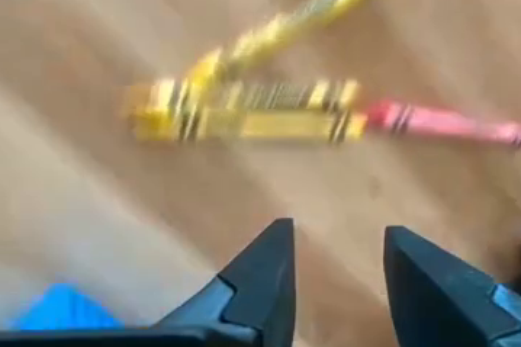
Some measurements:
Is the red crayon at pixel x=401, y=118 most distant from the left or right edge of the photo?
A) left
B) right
A
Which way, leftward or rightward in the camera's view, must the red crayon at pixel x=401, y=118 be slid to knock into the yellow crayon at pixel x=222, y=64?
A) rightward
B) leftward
B
